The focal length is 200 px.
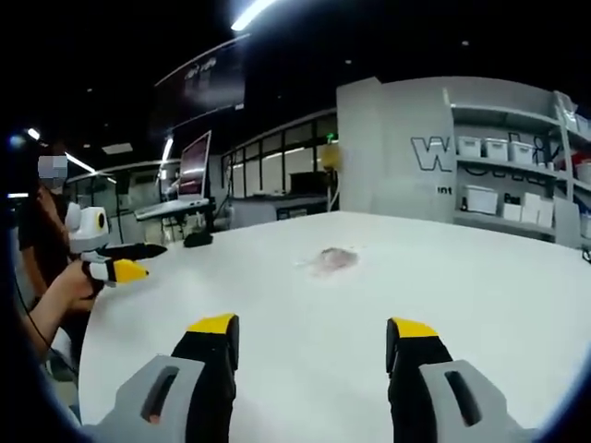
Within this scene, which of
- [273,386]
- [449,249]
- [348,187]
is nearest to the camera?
[273,386]

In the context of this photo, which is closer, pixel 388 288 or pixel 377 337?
pixel 377 337

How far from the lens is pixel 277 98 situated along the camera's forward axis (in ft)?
10.111

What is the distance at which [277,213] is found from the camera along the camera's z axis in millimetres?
2332

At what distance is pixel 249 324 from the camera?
0.213 metres

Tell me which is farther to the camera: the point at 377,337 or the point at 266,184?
the point at 266,184

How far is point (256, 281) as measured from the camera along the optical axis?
12.96 inches

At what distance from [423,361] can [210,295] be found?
300 millimetres

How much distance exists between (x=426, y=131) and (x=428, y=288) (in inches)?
106.75

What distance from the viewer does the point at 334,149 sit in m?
2.610

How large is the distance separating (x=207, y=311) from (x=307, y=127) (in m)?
4.375

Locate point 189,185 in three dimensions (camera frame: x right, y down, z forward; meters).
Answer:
(-0.471, -0.175, 0.667)

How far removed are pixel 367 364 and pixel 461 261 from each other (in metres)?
0.378

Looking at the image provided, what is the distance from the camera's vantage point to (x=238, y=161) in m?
5.435

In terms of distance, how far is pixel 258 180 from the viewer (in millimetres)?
5115

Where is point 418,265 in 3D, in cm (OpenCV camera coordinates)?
(24.2, 7.8, 36.7)

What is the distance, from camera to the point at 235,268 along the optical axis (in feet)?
1.258

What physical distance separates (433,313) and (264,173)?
16.998 ft

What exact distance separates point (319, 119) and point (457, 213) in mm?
3280

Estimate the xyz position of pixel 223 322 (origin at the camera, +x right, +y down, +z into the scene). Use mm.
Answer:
(-45, 51, 90)

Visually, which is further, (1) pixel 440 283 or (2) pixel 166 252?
(2) pixel 166 252

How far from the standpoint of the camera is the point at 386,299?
258 millimetres

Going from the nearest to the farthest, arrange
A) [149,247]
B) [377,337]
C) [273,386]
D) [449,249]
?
[273,386] < [377,337] < [149,247] < [449,249]
